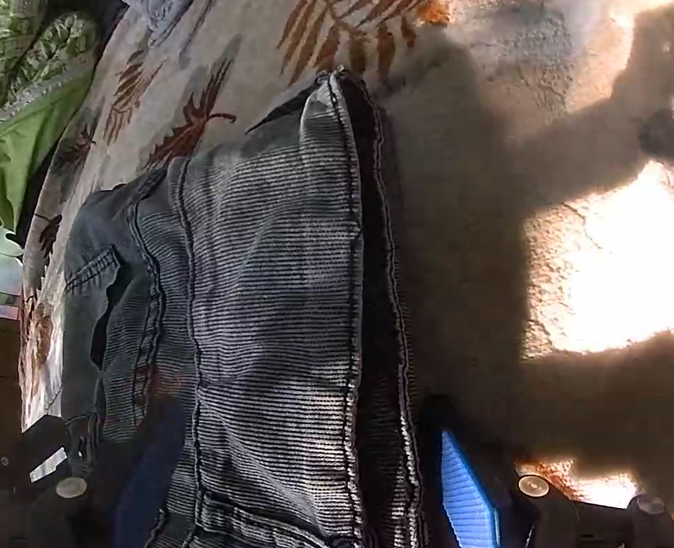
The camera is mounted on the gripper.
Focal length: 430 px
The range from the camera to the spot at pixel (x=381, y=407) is 105 mm.
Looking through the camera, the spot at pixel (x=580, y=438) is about 88 mm away.
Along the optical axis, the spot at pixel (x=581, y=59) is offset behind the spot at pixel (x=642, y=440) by 26 mm.
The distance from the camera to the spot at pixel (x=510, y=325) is 109 mm.
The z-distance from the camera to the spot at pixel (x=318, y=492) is 102 mm.
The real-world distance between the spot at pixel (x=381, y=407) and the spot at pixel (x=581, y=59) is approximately 117 mm.
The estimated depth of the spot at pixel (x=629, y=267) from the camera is 89 mm.
